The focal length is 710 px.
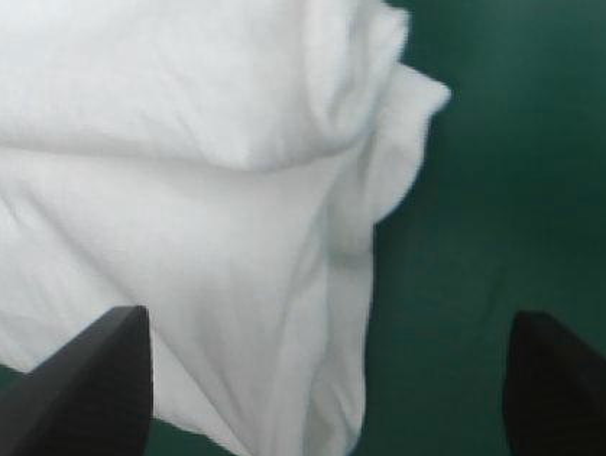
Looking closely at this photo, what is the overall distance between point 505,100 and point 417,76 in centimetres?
2.1

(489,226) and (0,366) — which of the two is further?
(0,366)

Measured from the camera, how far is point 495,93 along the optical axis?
160 millimetres

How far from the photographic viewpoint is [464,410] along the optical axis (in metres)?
0.18

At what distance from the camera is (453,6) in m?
0.16

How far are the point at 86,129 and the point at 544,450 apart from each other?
109 mm

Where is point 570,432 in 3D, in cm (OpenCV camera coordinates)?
(3.5, 2.7, 9.6)

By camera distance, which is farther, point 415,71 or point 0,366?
point 0,366

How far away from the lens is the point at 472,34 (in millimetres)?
158

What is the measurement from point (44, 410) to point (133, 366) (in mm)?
26

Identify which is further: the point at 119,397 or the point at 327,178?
the point at 327,178

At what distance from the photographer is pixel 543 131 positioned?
0.16 metres

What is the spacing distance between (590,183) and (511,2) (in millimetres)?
44

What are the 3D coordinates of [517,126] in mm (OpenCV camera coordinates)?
(49, -23, 160)

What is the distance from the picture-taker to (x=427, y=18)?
0.529 feet

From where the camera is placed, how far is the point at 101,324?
0.367ft

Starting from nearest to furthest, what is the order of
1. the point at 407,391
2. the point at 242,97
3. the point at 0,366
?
1. the point at 242,97
2. the point at 407,391
3. the point at 0,366

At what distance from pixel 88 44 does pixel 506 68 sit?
0.302ft

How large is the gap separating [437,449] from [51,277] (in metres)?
0.11

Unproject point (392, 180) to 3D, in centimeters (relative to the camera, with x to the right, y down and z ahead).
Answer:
(2.1, -1.1, 16.2)

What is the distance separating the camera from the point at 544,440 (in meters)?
0.10

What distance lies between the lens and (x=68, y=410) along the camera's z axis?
0.09 meters

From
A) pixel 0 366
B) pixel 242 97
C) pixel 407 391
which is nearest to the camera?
pixel 242 97
